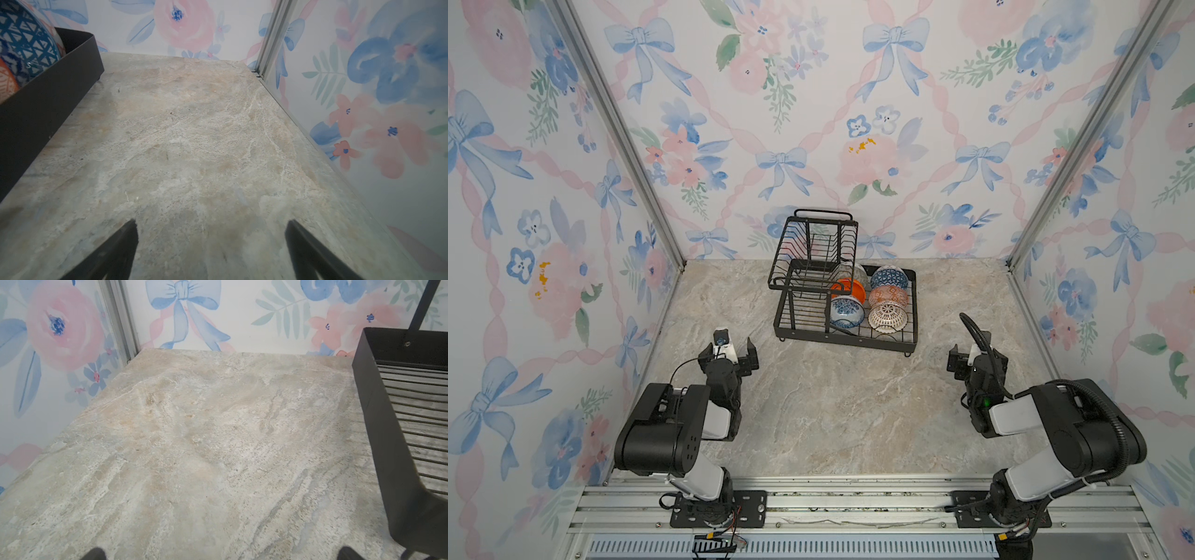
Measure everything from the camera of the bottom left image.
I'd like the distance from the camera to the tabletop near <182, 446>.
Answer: 10.6 in
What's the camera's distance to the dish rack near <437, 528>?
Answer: 5.7 in
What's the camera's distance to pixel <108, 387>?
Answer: 14.4 in
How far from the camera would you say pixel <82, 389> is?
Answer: 15.7 in
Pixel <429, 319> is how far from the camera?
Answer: 15.6 in
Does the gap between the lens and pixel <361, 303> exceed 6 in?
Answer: yep
